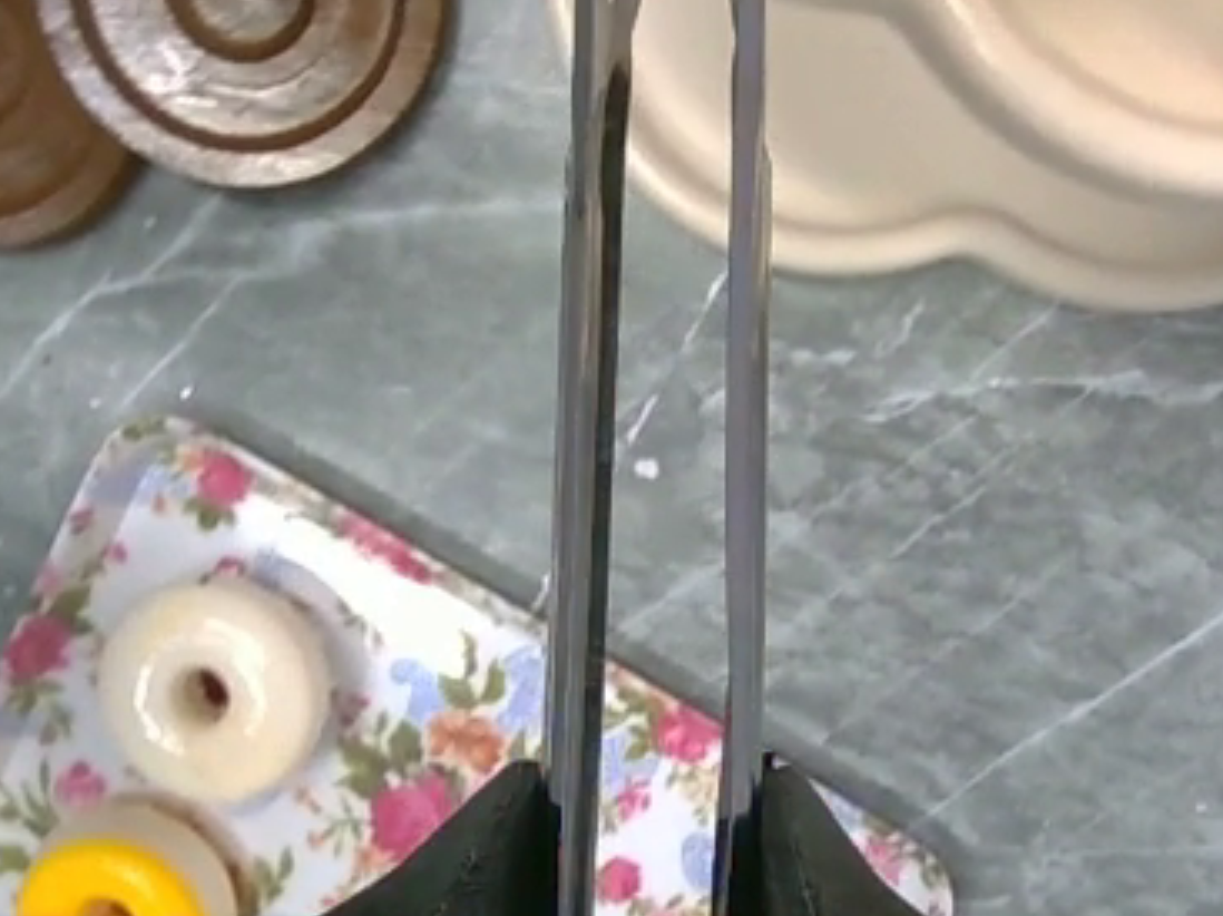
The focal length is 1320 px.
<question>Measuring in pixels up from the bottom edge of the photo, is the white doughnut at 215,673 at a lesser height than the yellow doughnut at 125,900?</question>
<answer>No.</answer>
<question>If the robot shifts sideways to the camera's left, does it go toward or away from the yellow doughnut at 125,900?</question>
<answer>Toward.</answer>
